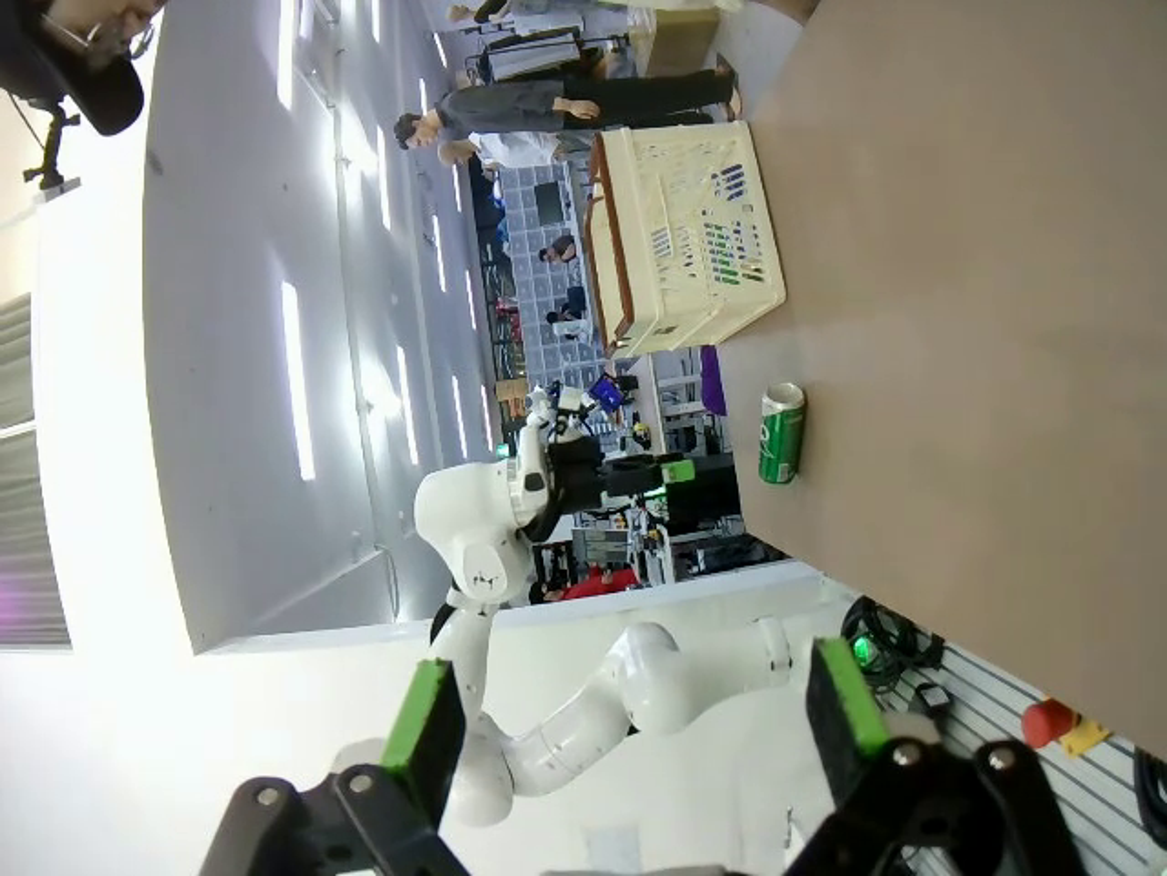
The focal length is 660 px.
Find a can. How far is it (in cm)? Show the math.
Location: (783, 437)
Endpoints: (779, 484), (784, 384)
Apparent size = √((784 − 779)² + (484 − 384)²) = 100 px
Real size ≈ 13.3 cm
Depth = focal length × real size / apparent size = 660 × 13.3 / 100 = 87.8 cm
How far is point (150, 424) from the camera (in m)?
1.82
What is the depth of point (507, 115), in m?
2.34
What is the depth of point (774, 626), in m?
0.98
